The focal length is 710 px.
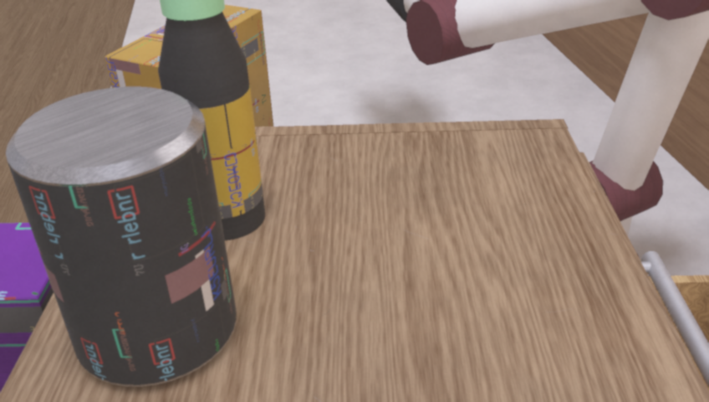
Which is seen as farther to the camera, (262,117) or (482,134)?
(262,117)

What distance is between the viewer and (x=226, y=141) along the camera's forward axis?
0.360 meters

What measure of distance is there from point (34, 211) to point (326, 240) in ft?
0.543

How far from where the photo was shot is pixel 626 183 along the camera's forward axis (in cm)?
57.3

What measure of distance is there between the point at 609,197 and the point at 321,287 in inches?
12.20

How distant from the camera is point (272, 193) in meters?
0.429

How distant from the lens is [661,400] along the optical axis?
0.292 metres

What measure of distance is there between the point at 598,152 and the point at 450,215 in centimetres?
23.4

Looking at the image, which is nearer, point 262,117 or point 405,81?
point 262,117

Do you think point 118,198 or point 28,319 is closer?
point 118,198

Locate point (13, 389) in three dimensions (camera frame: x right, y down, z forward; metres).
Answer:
(-0.148, 0.082, 0.308)

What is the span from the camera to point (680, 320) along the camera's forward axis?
15.82 inches

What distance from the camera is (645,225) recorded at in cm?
73.5

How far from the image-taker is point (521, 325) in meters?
0.330

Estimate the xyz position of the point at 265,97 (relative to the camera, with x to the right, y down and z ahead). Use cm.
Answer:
(-9.1, -10.5, 72.5)

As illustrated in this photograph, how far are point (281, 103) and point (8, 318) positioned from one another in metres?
0.667

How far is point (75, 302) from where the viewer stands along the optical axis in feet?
0.918
